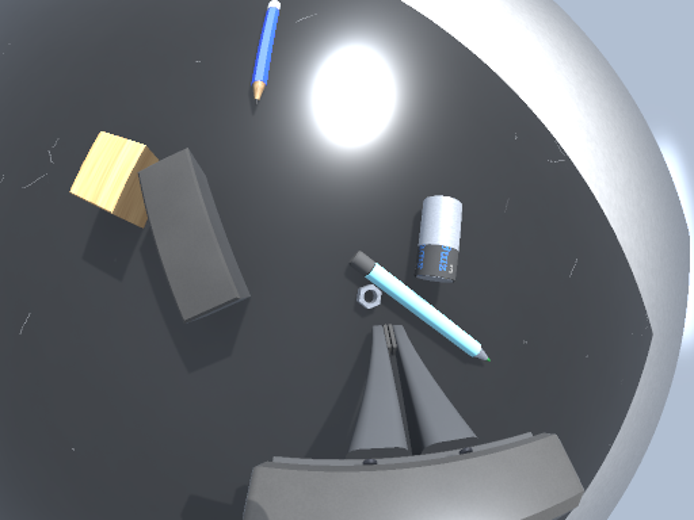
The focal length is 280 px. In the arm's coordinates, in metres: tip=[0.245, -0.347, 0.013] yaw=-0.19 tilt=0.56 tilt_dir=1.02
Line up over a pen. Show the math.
Pen: pixel (416, 304)
Where the gripper would land: (383, 327)
Gap right in the picture ~ 0.018 m
Gap up in the picture ~ 0.015 m
Picture right, in the arm's axes = (cos(yaw), sin(yaw)) = (cos(-0.19), sin(-0.19)) = (0.982, -0.189)
Picture up, in the arm's axes = (-sin(yaw), cos(yaw)) = (0.189, 0.982)
Move = gap right * picture right + gap up * picture up = 0.018 * (0.982, -0.189) + 0.015 * (0.189, 0.982) = (0.021, 0.011) m
Goal = tip + move = (0.245, -0.347) + (0.021, 0.011) = (0.266, -0.336) m
Length of the move = sqrt(0.021**2 + 0.011**2) = 0.024 m
Lined up already (within 0.02 m)? 0.024 >= 0.02, so no
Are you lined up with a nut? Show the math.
Nut: pixel (376, 298)
Where the gripper would land: (383, 327)
Gap right in the picture ~ -0.007 m
Gap up in the picture ~ 0.018 m
Picture right, in the arm's axes = (cos(yaw), sin(yaw)) = (cos(-0.19), sin(-0.19)) = (0.982, -0.189)
Picture up, in the arm's axes = (-sin(yaw), cos(yaw)) = (0.189, 0.982)
Move = gap right * picture right + gap up * picture up = -0.007 * (0.982, -0.189) + 0.018 * (0.189, 0.982) = (-0.003, 0.019) m
Goal = tip + move = (0.245, -0.347) + (-0.003, 0.019) = (0.242, -0.328) m
Length of the move = sqrt((-0.003)**2 + 0.019**2) = 0.019 m
Lined up (within 0.02 m)? 0.019 < 0.02, so yes
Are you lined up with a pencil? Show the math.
Pencil: pixel (264, 50)
Where the gripper would land: (383, 327)
Gap right in the picture ~ -0.085 m
Gap up in the picture ~ 0.195 m
Picture right, in the arm's axes = (cos(yaw), sin(yaw)) = (cos(-0.19), sin(-0.19)) = (0.982, -0.189)
Picture up, in the arm's axes = (-sin(yaw), cos(yaw)) = (0.189, 0.982)
Move = gap right * picture right + gap up * picture up = -0.085 * (0.982, -0.189) + 0.195 * (0.189, 0.982) = (-0.047, 0.208) m
Goal = tip + move = (0.245, -0.347) + (-0.047, 0.208) = (0.198, -0.139) m
Length of the move = sqrt((-0.047)**2 + 0.208**2) = 0.213 m
Lined up (within 0.02 m)? 0.213 >= 0.02, so no
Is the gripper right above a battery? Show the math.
Battery: pixel (439, 240)
Where the gripper would land: (383, 327)
Gap right in the picture ~ 0.027 m
Gap up in the picture ~ 0.052 m
Picture right, in the arm's axes = (cos(yaw), sin(yaw)) = (cos(-0.19), sin(-0.19)) = (0.982, -0.189)
Picture up, in the arm's axes = (-sin(yaw), cos(yaw)) = (0.189, 0.982)
Move = gap right * picture right + gap up * picture up = 0.027 * (0.982, -0.189) + 0.052 * (0.189, 0.982) = (0.036, 0.046) m
Goal = tip + move = (0.245, -0.347) + (0.036, 0.046) = (0.281, -0.301) m
Length of the move = sqrt(0.036**2 + 0.046**2) = 0.058 m
Lined up (within 0.02 m)? 0.058 >= 0.02, so no
